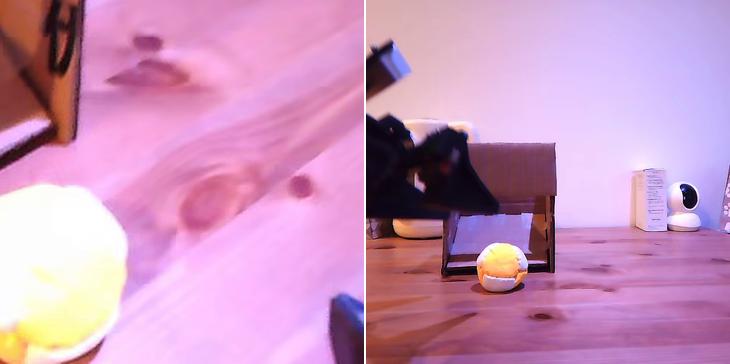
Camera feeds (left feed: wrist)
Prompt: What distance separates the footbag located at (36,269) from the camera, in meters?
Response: Estimated at 0.200 meters.

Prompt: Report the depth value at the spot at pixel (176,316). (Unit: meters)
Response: About 0.243 meters.

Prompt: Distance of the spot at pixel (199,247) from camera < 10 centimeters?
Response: No.

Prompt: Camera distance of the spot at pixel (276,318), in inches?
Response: The depth is 9.9 inches.

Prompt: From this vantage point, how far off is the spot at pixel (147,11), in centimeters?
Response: Roughly 36.3 centimeters from the viewpoint.

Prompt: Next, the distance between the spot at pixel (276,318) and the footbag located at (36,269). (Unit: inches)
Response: The distance is about 3.7 inches.

